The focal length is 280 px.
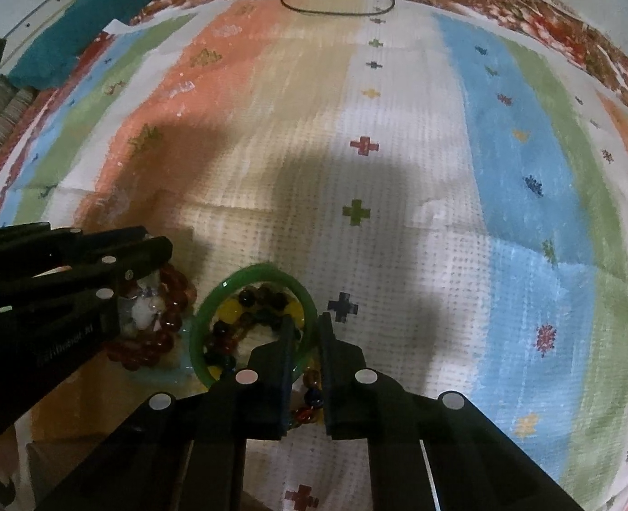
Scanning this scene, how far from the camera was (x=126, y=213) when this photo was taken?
0.18 m

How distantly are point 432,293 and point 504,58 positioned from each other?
0.35 meters

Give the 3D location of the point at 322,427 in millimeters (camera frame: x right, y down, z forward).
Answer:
(4, 89, 125)

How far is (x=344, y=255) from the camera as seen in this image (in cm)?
15.6

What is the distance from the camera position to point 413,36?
0.24 meters

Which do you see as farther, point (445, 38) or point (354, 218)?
point (445, 38)

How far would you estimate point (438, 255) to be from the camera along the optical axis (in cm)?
14.9

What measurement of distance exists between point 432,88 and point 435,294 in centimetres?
18.8

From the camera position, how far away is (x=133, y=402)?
0.430ft

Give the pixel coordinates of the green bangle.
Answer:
(262, 273)

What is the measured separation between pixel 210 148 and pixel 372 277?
151mm

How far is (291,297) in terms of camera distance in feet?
0.49

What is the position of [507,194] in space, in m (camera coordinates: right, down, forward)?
(0.138, -0.044, 0.162)

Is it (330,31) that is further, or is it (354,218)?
(330,31)

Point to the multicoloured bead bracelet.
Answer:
(239, 319)

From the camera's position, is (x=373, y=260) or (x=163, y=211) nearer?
(x=373, y=260)

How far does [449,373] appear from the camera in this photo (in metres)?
0.13

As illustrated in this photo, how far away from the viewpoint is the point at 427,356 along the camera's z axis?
13.1 cm

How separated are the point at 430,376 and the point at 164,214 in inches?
7.67
